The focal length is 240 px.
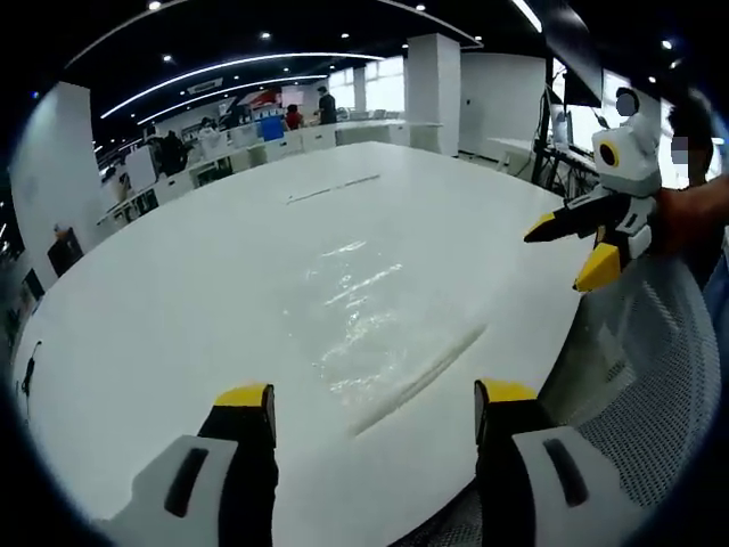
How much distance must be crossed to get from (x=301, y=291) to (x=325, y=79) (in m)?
7.371

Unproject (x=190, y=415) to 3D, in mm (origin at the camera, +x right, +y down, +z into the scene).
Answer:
(-178, 139, 158)

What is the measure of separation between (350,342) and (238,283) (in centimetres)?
19.6

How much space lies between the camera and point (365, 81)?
4.609 m

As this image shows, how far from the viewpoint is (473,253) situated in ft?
1.151

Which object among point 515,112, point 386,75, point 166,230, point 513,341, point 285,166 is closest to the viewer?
point 513,341

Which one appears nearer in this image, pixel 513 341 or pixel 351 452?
pixel 351 452

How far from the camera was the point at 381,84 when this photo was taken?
14.160 feet

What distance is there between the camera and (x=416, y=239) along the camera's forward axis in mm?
382

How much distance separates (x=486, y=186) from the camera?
620mm

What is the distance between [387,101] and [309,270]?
18.558 feet

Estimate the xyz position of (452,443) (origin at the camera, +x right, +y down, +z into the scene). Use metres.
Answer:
(0.066, 0.135, 0.150)

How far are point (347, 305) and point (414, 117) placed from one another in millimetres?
4799

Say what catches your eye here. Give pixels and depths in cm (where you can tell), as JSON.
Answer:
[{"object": "clear plastic zip bag", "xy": [376, 329]}, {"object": "white table", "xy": [170, 296], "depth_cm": 29.1}]

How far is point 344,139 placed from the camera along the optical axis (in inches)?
110.41

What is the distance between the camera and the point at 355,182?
628mm

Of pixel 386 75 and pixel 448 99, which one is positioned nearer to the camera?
pixel 448 99

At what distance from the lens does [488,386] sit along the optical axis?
0.304 ft
